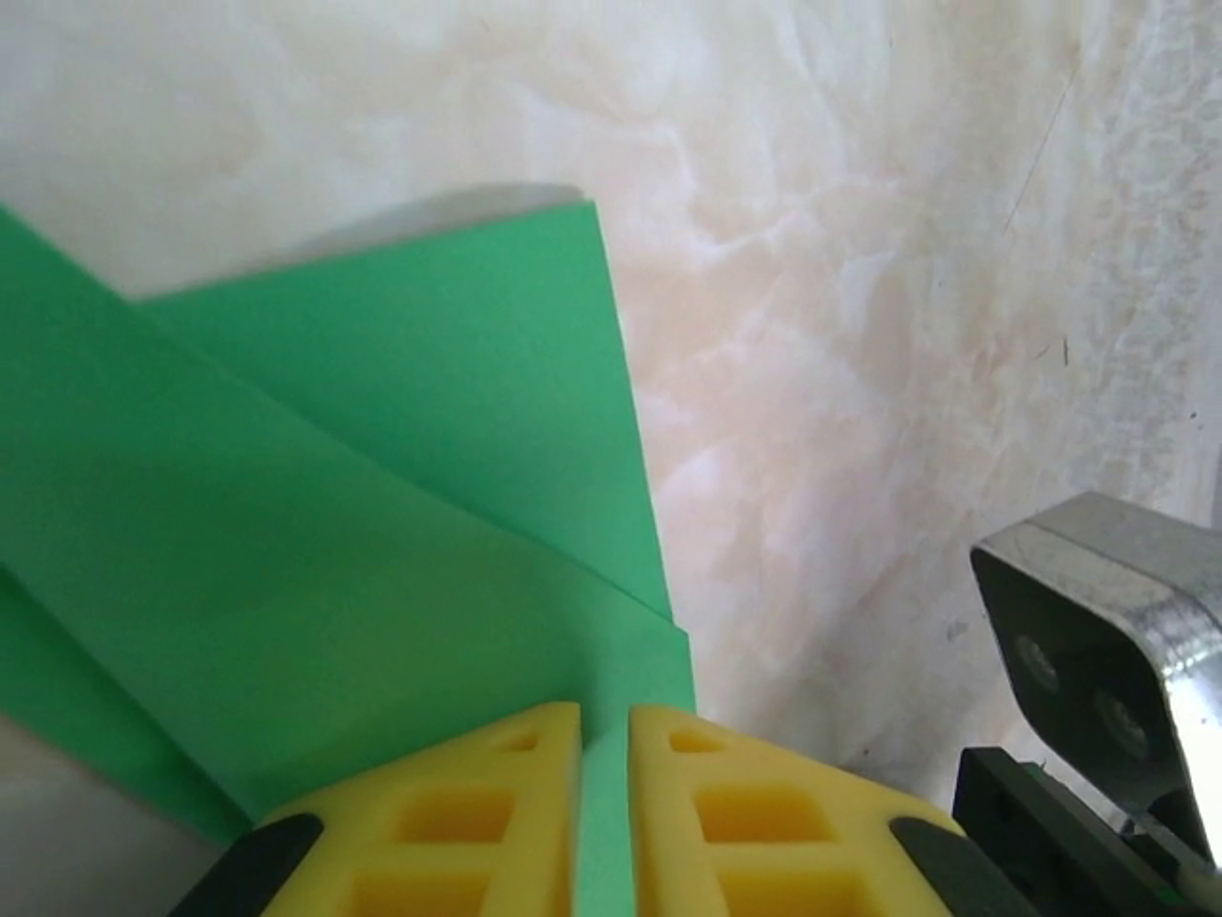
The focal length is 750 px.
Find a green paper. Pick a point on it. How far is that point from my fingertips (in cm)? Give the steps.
Where the fingertips would meet: pixel (605, 739), depth ~ 9.4 cm
Green paper: pixel (298, 612), depth ~ 7.0 cm
Ahead = object depth - fingertip depth = 7.0 - 9.4 = -2.4 cm
Right of the fingertips ~ -2.9 cm
Down from the fingertips ~ -2.1 cm
Distance = sqrt(ahead**2 + right**2 + down**2) = sqrt((-2.4)**2 + (-2.9)**2 + (-2.1)**2) = 4.3 cm
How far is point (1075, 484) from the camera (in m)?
0.253
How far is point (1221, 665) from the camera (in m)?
0.083
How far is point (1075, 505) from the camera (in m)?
0.111
